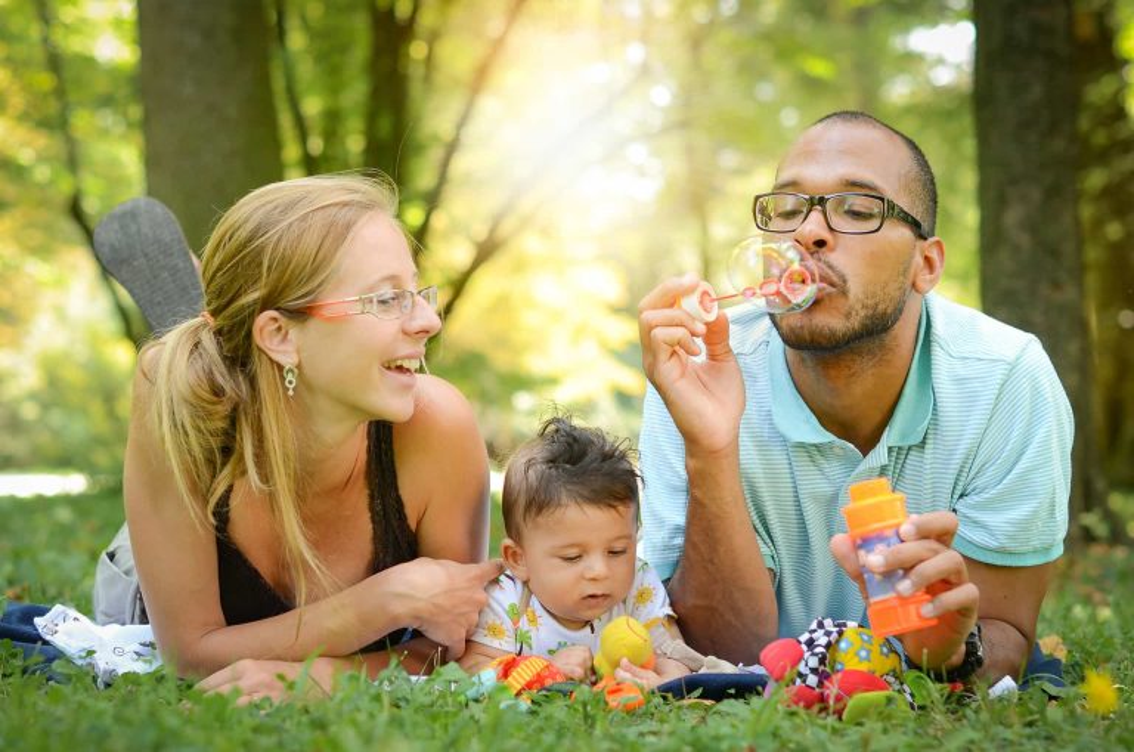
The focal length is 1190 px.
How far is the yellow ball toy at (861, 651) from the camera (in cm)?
300.4
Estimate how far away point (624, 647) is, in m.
3.22
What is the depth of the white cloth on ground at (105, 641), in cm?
357.2
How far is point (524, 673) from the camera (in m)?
3.13
